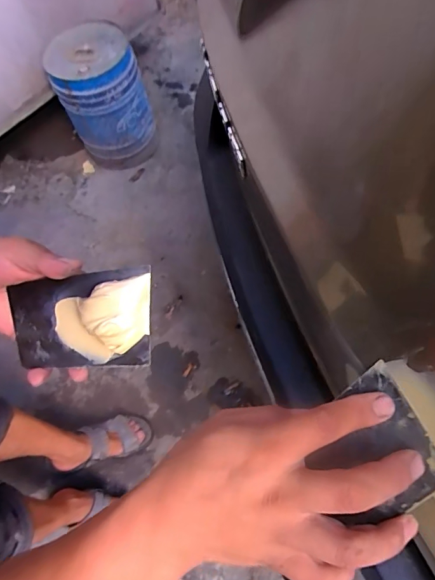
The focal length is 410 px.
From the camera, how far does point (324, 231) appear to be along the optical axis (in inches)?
21.74

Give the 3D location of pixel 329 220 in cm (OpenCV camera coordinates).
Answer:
(14.7, -9.1, 53.8)

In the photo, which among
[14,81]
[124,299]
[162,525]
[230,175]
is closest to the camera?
[162,525]

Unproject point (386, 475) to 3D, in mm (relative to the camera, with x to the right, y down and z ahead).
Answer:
(87, 96, 203)

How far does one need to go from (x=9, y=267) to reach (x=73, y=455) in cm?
73.0

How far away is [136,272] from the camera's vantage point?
0.299 metres

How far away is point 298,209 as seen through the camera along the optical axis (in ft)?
1.825

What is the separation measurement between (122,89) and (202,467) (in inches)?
47.99

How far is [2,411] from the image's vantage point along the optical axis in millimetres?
771

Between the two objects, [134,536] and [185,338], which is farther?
[185,338]

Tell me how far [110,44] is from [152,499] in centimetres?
129.9

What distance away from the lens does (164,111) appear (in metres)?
1.582

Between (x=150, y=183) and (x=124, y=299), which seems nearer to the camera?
(x=124, y=299)

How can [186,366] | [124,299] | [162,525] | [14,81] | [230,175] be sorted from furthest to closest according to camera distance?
[14,81]
[186,366]
[230,175]
[124,299]
[162,525]

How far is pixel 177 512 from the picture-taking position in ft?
0.723

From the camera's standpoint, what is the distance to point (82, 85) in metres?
1.186

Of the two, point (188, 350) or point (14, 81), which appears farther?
point (14, 81)

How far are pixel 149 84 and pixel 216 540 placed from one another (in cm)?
171.2

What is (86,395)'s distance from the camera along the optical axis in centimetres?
110.4

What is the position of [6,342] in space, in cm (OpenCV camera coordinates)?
(-60.1, 15.1, 118.1)

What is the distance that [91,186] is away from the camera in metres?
1.461

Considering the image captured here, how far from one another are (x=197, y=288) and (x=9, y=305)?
36.02 inches

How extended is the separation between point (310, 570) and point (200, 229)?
1177mm
